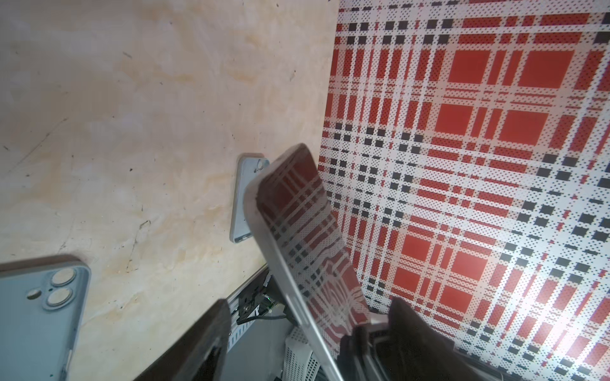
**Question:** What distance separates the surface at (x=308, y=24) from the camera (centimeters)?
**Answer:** Roughly 44.7 centimeters

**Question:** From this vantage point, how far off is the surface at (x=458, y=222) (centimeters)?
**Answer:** Roughly 59.7 centimeters

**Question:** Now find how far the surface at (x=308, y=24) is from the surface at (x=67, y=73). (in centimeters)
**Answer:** Roughly 41.0 centimeters

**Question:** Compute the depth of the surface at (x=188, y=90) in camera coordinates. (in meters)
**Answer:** Roughly 0.256 meters

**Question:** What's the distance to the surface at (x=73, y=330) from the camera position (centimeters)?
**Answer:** Roughly 20.8 centimeters

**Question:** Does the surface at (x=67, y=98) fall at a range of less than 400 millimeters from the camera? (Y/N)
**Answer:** Y

